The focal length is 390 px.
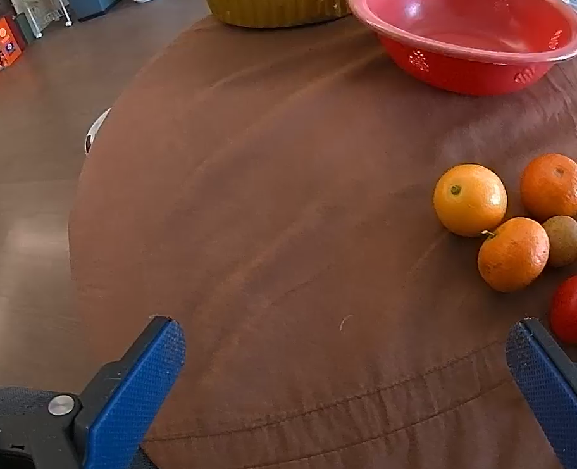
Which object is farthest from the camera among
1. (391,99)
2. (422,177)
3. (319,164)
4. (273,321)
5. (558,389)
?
(391,99)

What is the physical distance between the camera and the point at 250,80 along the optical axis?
311mm

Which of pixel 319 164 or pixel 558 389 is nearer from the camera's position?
pixel 558 389

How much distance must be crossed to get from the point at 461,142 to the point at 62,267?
1.00 meters

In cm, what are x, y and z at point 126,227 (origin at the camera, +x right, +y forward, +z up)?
(-10.7, 24.2, 0.3)

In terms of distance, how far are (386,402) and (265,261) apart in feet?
0.31

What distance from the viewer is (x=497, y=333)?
159mm

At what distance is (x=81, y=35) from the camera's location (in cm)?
187.3

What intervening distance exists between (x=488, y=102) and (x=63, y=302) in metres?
0.98

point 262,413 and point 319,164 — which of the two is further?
point 319,164

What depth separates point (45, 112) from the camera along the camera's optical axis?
1415 mm

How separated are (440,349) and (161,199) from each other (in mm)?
191

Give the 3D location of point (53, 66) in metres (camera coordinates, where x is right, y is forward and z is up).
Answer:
(-1.312, 1.699, 0.862)

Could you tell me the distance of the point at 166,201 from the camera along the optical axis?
24.7 centimetres

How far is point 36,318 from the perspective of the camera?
84.4 centimetres

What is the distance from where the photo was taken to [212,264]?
21.2cm

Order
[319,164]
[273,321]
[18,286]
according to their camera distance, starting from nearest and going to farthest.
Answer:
[273,321]
[319,164]
[18,286]

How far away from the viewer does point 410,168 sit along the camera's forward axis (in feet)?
0.74

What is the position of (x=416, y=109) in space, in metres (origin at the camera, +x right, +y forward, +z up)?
(0.089, 0.255, 0.088)

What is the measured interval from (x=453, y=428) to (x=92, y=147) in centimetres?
32.9

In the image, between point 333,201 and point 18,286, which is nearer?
point 333,201

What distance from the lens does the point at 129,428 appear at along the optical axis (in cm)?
7.9

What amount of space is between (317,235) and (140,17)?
2.13m
